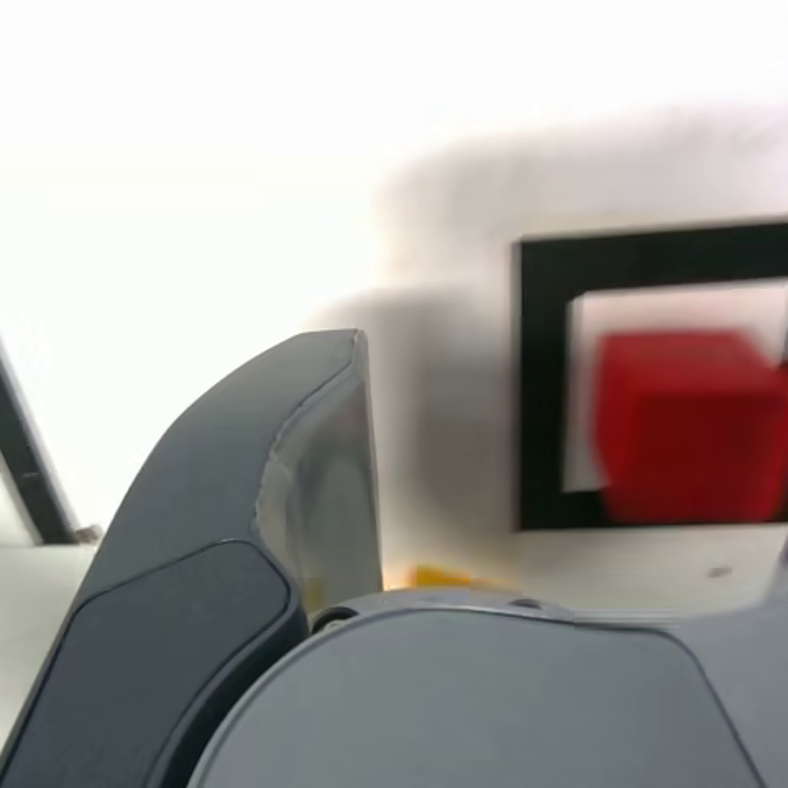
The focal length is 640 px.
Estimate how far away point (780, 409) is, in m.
0.16
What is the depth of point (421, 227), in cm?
18.2
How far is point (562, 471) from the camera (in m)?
0.22
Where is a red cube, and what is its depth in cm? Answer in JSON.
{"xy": [701, 426], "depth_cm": 16.3}
